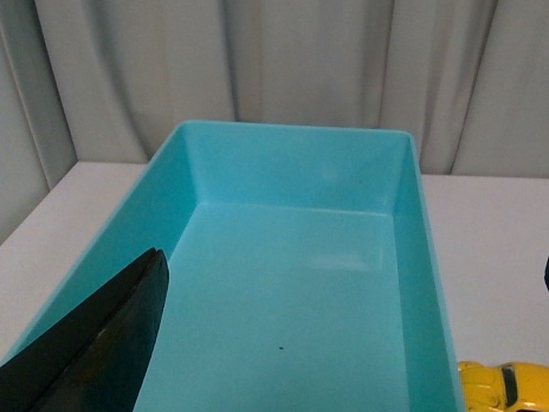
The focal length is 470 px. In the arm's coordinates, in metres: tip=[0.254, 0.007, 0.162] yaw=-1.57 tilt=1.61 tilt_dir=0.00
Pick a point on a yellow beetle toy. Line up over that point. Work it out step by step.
Yellow beetle toy: at (527, 399)
Spot straight below the gripper: below the picture
Offset right in the picture ≈ 0.136 m
Offset up in the picture ≈ 0.109 m
Picture right, in the arm's axes = (cos(yaw), sin(yaw)) = (cos(-1.57), sin(-1.57)) = (0.001, -1.000)
Picture up, in the arm's axes = (-sin(yaw), cos(yaw)) = (1.000, 0.001)
Move = offset right · picture right + offset up · picture up = 0.136 · (0.001, -1.000) + 0.109 · (1.000, 0.001) = (0.109, -0.136) m
New position = tip + move = (0.254, 0.007) + (0.109, -0.136) = (0.363, -0.129) m
Length of the move = √(0.109² + (-0.136)²) = 0.174 m
Lined up already (within 0.02 m)? 0.174 ≥ 0.02, so no
